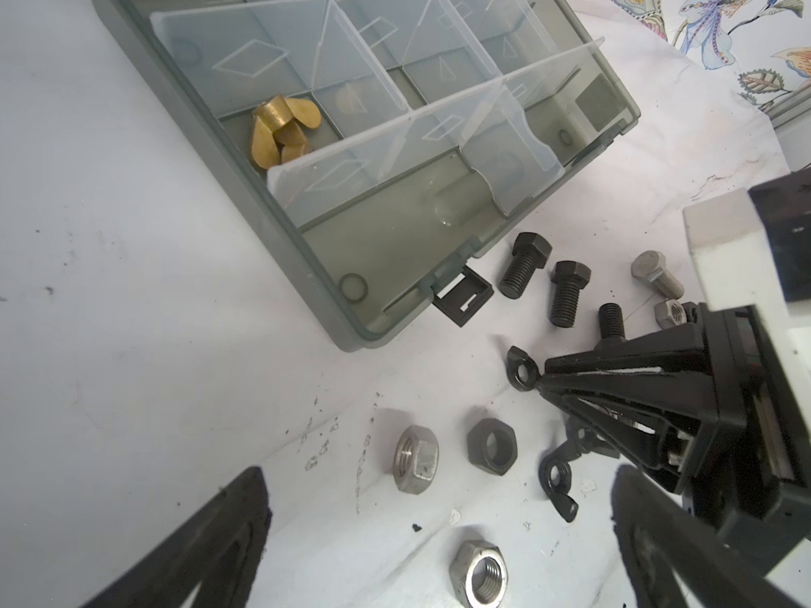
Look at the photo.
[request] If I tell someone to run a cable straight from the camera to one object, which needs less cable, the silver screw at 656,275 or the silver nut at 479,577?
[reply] the silver nut
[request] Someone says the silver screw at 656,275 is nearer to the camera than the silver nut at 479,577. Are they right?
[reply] no
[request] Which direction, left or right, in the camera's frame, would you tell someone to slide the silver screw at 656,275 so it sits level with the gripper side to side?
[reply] left
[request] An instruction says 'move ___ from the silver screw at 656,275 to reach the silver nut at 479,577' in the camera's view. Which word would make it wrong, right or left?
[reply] right
